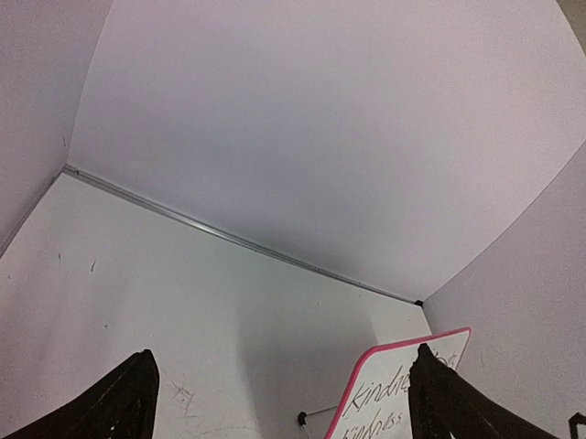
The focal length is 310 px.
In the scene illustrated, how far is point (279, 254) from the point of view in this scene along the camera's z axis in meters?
0.783

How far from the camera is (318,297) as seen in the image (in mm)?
729

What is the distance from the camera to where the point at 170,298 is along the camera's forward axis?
505mm

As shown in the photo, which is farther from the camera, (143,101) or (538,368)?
(538,368)

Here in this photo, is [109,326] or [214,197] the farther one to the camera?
[214,197]

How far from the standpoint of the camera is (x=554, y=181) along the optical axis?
711 mm

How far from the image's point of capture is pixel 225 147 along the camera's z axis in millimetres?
606

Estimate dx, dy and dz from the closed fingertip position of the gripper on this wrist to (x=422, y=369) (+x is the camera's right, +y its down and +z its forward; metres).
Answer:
(0.042, -0.003, -0.011)

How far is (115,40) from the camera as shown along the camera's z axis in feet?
1.463

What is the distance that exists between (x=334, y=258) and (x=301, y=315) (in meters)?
0.223

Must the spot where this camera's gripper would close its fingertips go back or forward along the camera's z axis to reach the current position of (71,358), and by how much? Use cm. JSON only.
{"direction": "forward", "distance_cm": 23.6}

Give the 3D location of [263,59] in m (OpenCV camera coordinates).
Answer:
(-0.039, -0.271, 0.504)

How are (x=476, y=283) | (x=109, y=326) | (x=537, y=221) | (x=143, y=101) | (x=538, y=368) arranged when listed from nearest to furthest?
(x=109, y=326) < (x=143, y=101) < (x=538, y=368) < (x=537, y=221) < (x=476, y=283)

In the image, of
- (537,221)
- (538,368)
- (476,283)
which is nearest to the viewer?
(538,368)

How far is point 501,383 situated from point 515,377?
0.048 m

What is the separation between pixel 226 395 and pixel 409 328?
0.620m

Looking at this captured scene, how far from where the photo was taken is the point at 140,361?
0.271ft

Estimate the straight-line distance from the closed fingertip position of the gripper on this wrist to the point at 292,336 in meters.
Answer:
0.538

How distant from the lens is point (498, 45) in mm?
482

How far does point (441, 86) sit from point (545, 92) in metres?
0.326

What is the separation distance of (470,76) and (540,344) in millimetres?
706

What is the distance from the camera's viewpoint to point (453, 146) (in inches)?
24.99

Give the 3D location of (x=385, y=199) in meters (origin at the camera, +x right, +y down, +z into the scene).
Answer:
(0.238, -0.034, 0.719)

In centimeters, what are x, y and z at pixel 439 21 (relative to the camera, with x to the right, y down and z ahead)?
(28.9, -36.2, 46.0)

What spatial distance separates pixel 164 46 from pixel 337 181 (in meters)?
0.449

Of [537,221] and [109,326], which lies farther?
[537,221]

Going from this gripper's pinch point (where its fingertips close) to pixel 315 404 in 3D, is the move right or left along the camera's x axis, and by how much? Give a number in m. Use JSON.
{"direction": "right", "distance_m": 0.055}
